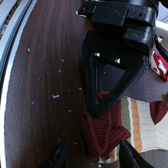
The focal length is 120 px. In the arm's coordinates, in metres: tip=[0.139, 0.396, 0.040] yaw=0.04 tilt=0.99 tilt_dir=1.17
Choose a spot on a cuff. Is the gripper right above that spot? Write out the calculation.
Cuff: at (100, 129)
Going straight down, the gripper lands at: (77, 145)
Error right in the image ≈ 0.014 m
Error up in the image ≈ 0.016 m
Image right, in the arm's axes = (cos(yaw), sin(yaw)) = (cos(0.04), sin(0.04)) = (0.999, 0.040)
Image up, in the arm's axes = (-sin(yaw), cos(yaw)) = (-0.040, 0.999)
Move = error right · image right + error up · image up = 0.014 · (0.999, 0.040) + 0.016 · (-0.040, 0.999) = (0.013, 0.017) m
New position = tip + move = (0.139, 0.396) + (0.013, 0.017) = (0.152, 0.413) m
Distance to move = √(0.013² + 0.017²) = 0.021 m
Lined up (within 0.02 m)? 0.021 ≥ 0.02, so no
